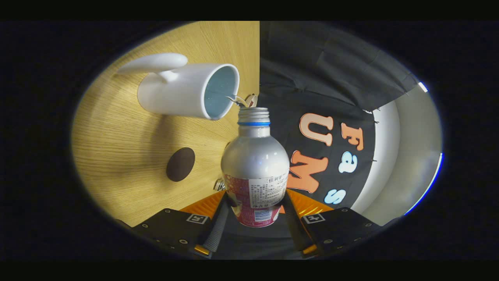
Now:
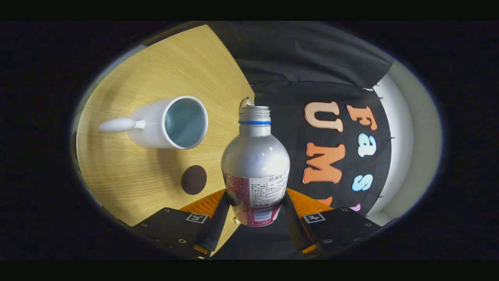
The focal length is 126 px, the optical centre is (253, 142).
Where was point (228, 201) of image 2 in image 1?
on the gripper
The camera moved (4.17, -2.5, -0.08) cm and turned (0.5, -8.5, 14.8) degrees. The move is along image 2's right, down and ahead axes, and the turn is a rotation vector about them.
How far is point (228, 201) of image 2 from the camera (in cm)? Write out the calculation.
Match in image 1: it moves with the camera, so can't triangulate
Depth by eye ≈ 12.9 cm
